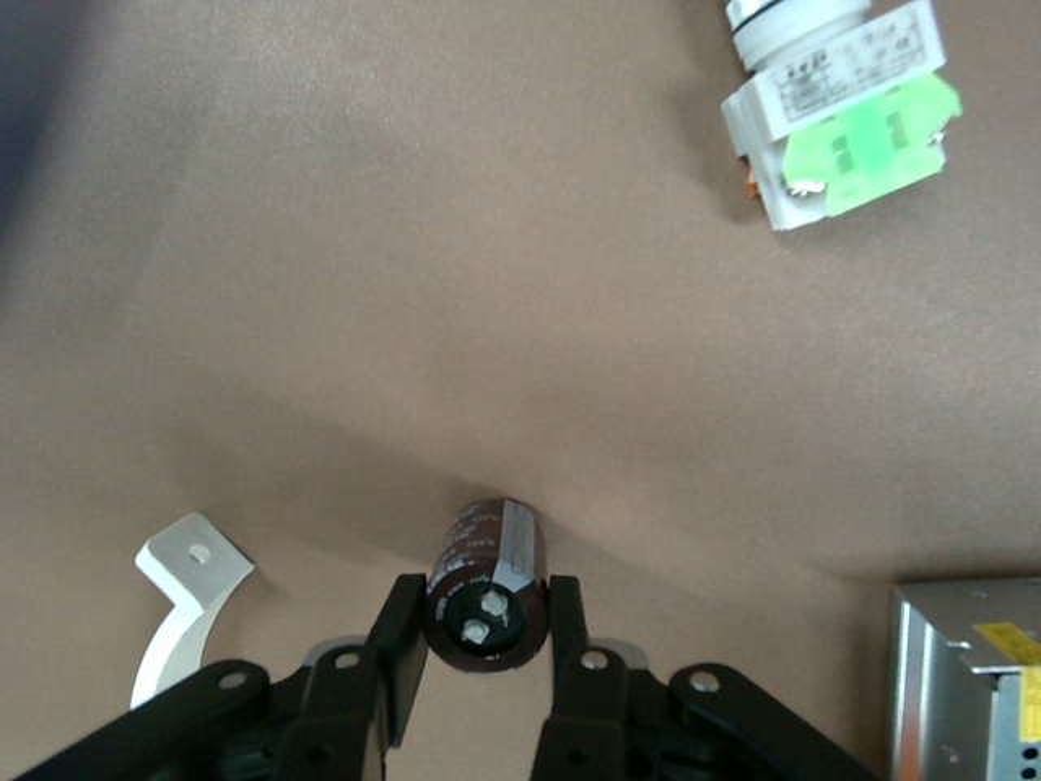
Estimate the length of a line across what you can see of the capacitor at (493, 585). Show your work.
Physical span ≈ 2.7 cm
Endpoints: (428, 585), (545, 585)
Span in pixels = 545 - 428 = 117 px
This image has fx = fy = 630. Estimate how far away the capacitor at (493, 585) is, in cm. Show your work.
Distance = focal length × physical span / span in pixels = 630 × 2.7 / 117 = 14.5 cm
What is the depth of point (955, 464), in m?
0.176
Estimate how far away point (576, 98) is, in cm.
15.9
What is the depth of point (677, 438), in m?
0.179
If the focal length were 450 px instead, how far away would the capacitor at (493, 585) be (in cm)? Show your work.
Distance = focal length × physical span / span in pixels = 450 × 2.7 / 117 = 10.4 cm
